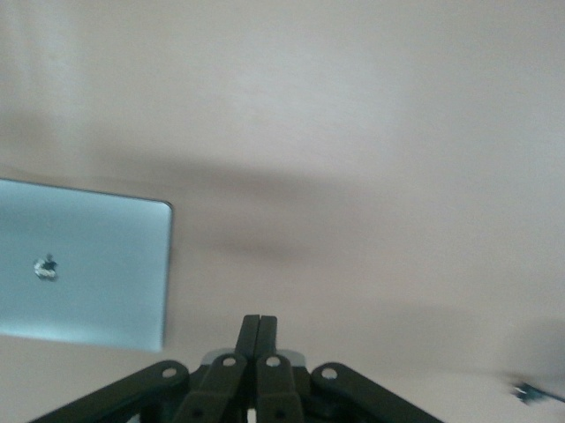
closer to camera (the spot at [244, 376] vs the spot at [16, 296]): spot at [244, 376]
the spot at [273, 89] depth from viewpoint (millimetres): 402
the spot at [19, 157] z-depth (millimetres): 413
the spot at [143, 204] z distance from camera (millimetres): 421
the spot at [297, 345] camera depth (millimetres): 480
range to the spot at [494, 169] (millimetres): 430
